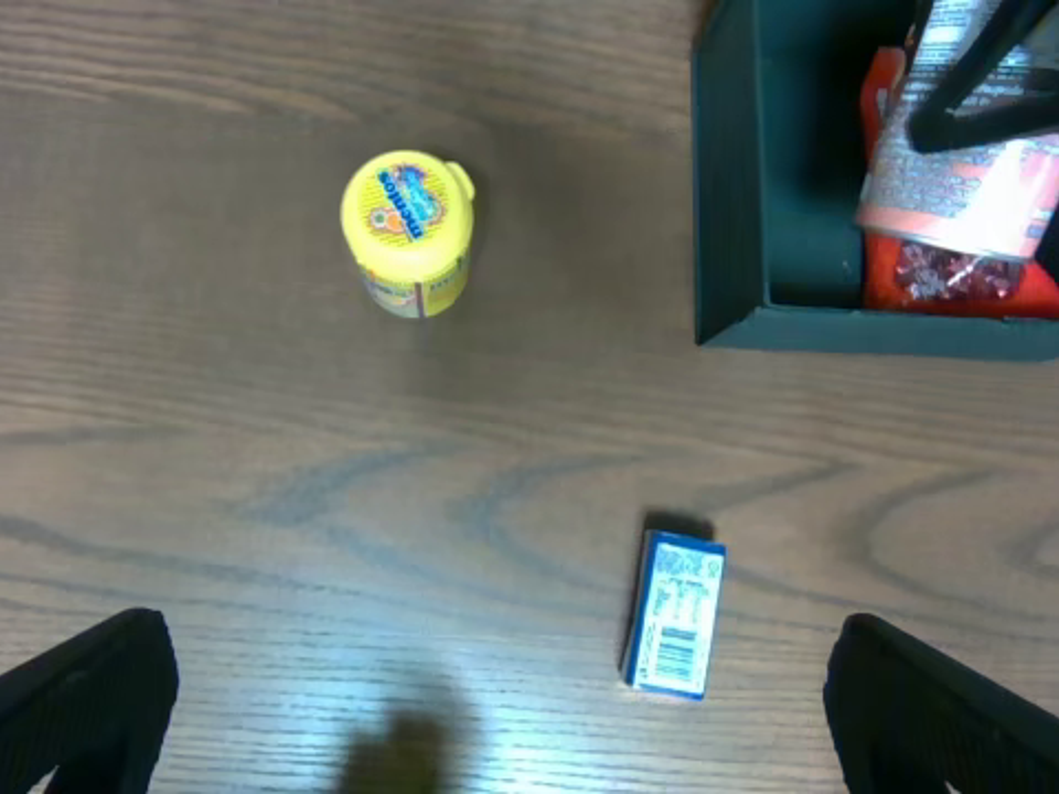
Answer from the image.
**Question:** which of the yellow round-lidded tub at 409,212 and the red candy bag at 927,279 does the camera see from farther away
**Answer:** the red candy bag

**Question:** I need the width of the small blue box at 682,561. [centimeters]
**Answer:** 3.8 centimeters

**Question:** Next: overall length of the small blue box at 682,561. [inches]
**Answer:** 3.0 inches

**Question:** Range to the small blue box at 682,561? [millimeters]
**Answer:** 355 millimeters

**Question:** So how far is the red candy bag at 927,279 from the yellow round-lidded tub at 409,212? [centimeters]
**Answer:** 26.9 centimeters

